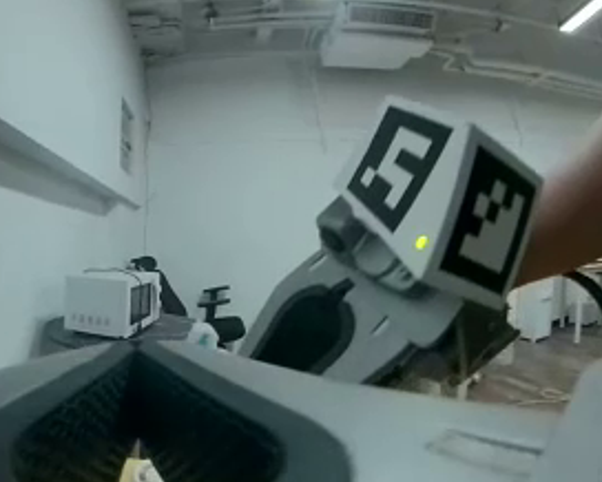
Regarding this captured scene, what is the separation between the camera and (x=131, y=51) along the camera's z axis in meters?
2.464

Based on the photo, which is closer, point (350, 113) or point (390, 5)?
point (390, 5)

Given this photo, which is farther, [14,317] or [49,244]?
[49,244]

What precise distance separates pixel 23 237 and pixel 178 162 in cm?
226.4

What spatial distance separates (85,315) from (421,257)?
144.2cm

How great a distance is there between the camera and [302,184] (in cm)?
349.9

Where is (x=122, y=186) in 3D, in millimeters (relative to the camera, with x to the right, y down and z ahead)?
(-1320, -398, 2266)

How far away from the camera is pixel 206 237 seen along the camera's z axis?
322.1cm

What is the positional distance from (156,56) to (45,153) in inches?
108.11

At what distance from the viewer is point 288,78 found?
353.7 cm

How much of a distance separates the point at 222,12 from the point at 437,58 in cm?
262.1

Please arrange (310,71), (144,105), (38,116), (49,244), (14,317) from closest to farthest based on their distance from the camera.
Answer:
(38,116) < (14,317) < (49,244) < (144,105) < (310,71)

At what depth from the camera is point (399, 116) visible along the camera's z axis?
0.556 feet

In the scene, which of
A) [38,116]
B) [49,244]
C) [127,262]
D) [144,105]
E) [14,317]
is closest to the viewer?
[38,116]

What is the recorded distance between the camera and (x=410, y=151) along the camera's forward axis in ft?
0.525

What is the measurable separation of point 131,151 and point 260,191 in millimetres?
1350

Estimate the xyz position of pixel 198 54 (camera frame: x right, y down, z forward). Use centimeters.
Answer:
(-100.6, -209.5, 327.8)

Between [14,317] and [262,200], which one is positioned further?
[262,200]

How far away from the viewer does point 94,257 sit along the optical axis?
6.535 ft

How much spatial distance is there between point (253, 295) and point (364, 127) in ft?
6.956

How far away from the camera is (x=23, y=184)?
104.1 cm

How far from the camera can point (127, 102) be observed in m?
2.335

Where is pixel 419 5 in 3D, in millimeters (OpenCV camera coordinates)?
(1246, -2008, 2795)
